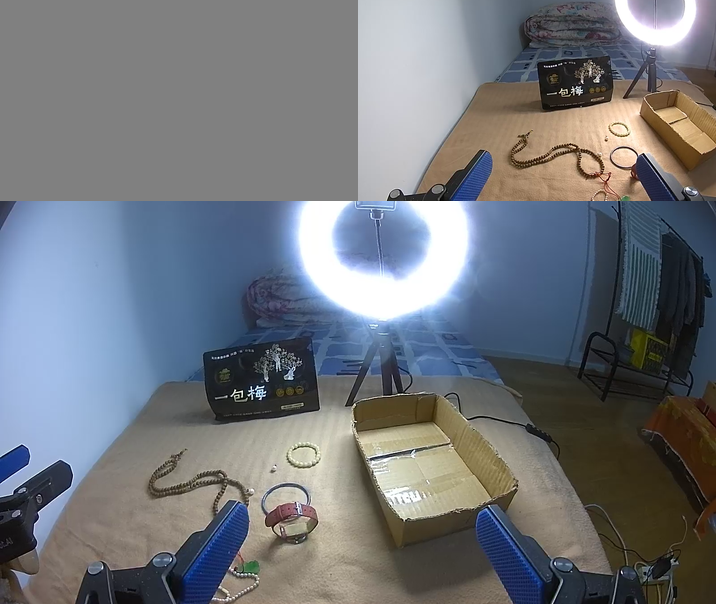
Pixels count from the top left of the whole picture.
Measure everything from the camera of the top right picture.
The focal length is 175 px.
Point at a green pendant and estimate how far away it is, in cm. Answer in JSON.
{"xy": [624, 200], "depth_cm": 28.7}
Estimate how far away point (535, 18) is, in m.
1.11
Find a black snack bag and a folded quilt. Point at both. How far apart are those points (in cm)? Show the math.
Black snack bag: at (575, 83), depth: about 54.0 cm
Folded quilt: at (572, 23), depth: about 115.4 cm
Offset in the image plane: about 50.4 cm
Depth offset = 115.4 - 54.0 = 61.4 cm
Total distance = sqrt(offset in the image plane^2 + depth offset^2) = sqrt(50.4^2 + 61.4^2) = 79.4 cm
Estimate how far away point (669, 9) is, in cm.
39.3
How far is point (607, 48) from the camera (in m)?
1.19
